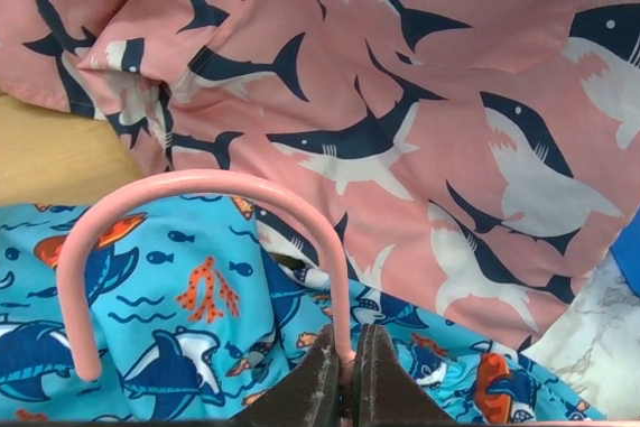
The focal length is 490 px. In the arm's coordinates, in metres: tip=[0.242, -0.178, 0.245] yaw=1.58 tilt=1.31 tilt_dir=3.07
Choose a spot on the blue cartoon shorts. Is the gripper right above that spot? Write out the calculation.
Blue cartoon shorts: pixel (209, 318)
Spot straight below the gripper: (278, 413)
Offset right in the picture ≈ -0.048 m
Offset up in the picture ≈ 0.054 m
Picture right, in the arm's axes = (cos(yaw), sin(yaw)) = (cos(1.58), sin(1.58)) = (-0.009, 1.000)
Picture up, in the arm's axes = (-sin(yaw), cos(yaw)) = (-1.000, -0.009)
Move = offset right × picture right + offset up × picture up = -0.048 × (-0.009, 1.000) + 0.054 × (-1.000, -0.009) = (-0.054, -0.048) m
New position = tip + move = (0.242, -0.178) + (-0.054, -0.048) = (0.188, -0.226) m
Length of the move = √((-0.054)² + (-0.048)²) = 0.072 m
Lined up (within 0.02 m)? 0.072 ≥ 0.02, so no
